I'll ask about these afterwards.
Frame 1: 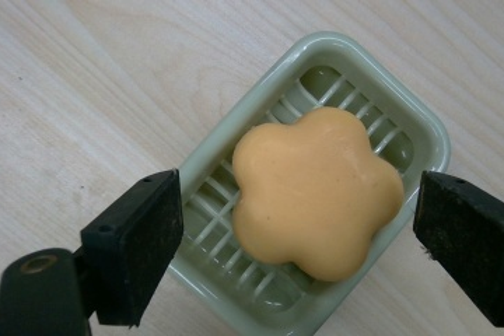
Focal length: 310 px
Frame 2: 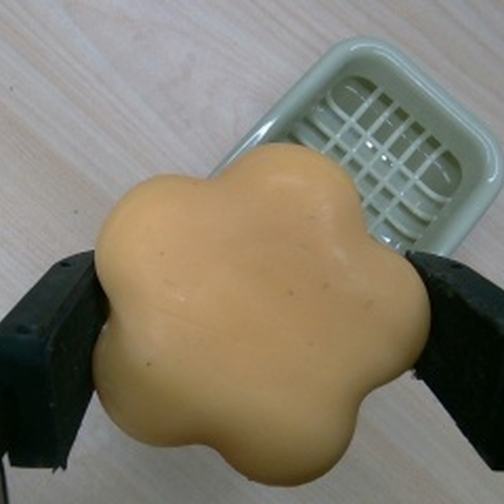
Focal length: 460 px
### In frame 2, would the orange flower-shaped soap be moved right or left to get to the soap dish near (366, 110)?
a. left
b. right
b

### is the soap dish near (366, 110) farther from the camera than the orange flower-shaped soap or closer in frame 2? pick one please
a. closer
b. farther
b

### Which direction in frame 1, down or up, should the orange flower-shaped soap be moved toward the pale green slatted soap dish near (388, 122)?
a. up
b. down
a

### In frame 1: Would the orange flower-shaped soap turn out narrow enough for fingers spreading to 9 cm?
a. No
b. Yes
b

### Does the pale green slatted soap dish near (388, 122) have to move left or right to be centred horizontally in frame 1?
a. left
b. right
a

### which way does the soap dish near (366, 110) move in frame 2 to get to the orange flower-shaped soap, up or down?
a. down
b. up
a

